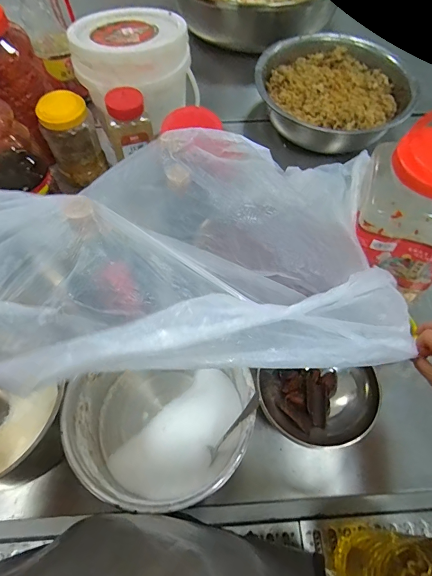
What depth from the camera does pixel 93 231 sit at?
0.389 meters

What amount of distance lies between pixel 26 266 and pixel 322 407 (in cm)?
43.8

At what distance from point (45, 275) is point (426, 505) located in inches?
55.36

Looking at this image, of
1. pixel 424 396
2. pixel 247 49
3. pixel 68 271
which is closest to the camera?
pixel 68 271

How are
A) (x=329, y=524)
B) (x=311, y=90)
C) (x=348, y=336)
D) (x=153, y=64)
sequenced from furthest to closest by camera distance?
(x=329, y=524) → (x=311, y=90) → (x=153, y=64) → (x=348, y=336)

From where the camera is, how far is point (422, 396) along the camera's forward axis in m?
0.593

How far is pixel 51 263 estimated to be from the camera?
384mm

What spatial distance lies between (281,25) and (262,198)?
799 mm

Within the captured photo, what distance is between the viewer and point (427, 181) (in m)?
0.484

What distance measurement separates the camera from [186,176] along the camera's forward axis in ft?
1.616

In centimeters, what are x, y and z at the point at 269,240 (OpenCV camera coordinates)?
(6.7, -6.0, 46.8)

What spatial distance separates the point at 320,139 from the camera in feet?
2.796

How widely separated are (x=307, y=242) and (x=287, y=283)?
65 mm

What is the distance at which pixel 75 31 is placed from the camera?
27.48 inches

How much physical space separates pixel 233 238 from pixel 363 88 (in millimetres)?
642

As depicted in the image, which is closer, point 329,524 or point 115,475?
point 115,475

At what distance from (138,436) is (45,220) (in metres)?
0.340

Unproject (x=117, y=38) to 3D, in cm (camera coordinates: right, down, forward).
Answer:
(-18.3, -46.5, 69.6)

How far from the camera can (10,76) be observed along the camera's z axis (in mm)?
669

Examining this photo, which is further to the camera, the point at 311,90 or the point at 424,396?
the point at 311,90

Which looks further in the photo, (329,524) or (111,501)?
(329,524)

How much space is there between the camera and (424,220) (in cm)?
50.0

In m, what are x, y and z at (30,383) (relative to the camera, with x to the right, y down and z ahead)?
(-0.168, 0.086, 0.338)
